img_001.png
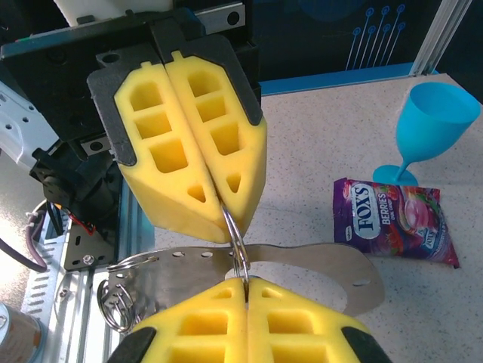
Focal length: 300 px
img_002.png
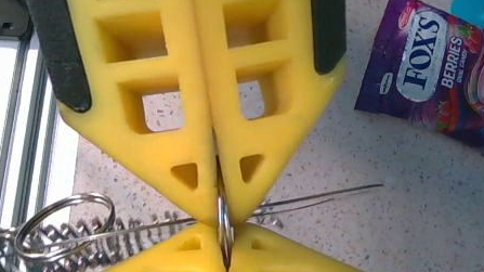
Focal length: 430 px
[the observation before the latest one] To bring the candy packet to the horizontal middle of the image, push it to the left.
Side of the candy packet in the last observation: right.
